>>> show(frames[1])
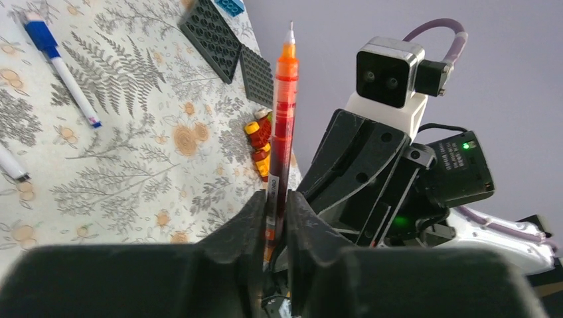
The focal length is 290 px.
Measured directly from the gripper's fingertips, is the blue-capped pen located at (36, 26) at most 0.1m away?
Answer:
no
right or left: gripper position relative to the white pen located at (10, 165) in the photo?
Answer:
right
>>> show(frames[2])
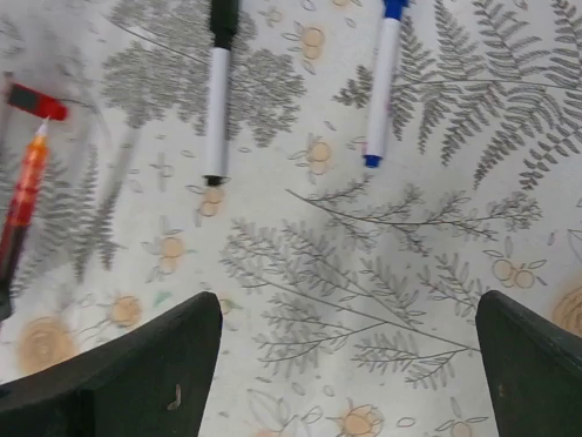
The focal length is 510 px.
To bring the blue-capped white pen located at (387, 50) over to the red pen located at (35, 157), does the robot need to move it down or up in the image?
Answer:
down
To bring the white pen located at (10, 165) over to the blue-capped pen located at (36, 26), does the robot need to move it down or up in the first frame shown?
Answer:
up
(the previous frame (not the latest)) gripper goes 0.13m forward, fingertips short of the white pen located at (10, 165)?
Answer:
no
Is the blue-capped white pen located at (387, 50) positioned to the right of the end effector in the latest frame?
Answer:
yes
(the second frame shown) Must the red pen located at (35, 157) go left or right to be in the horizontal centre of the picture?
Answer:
right
